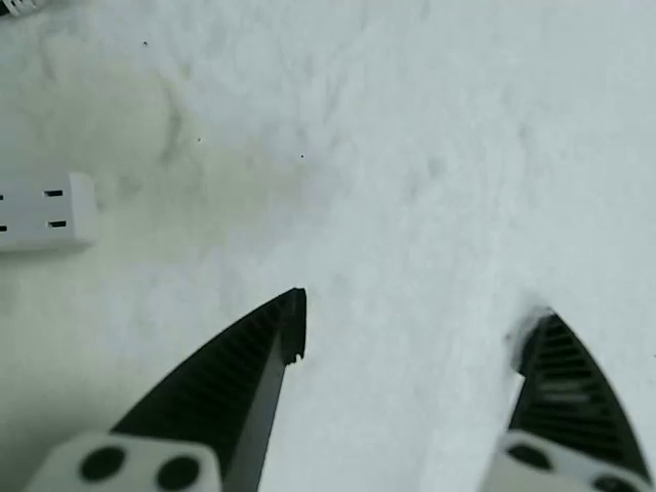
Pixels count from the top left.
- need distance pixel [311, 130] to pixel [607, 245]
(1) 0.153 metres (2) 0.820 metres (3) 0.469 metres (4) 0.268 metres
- 1
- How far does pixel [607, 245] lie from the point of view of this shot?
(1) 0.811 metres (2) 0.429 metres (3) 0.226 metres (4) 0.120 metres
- 3
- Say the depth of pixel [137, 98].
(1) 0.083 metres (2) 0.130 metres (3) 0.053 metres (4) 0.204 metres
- 4
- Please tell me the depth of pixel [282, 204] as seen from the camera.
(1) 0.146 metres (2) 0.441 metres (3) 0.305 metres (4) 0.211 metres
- 4
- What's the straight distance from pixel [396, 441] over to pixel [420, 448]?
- 0.012 metres
